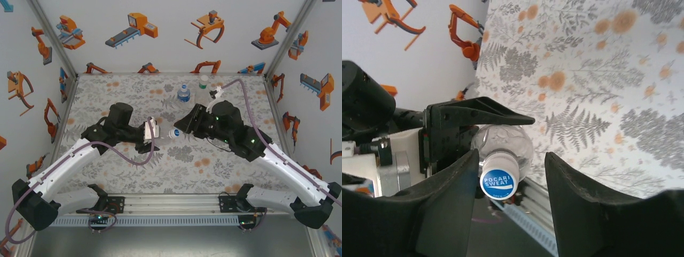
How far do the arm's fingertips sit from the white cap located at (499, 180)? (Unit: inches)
roughly 1.0 inches

